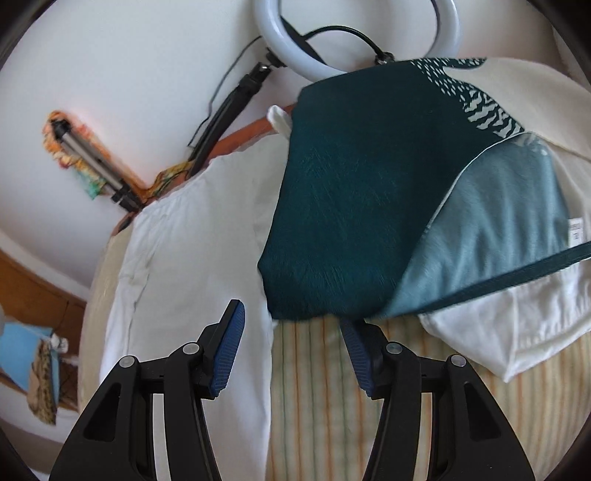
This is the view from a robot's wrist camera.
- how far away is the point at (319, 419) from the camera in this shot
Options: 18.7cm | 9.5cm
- 9.5cm
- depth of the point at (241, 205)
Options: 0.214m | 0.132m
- 0.214m
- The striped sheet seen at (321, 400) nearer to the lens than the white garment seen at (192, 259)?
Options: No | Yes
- Yes
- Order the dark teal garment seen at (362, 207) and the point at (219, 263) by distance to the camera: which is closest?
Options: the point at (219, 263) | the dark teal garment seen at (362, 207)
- the dark teal garment seen at (362, 207)
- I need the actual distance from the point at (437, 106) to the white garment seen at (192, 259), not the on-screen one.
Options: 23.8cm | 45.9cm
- 23.8cm
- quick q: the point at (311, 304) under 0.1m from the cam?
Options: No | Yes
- Yes
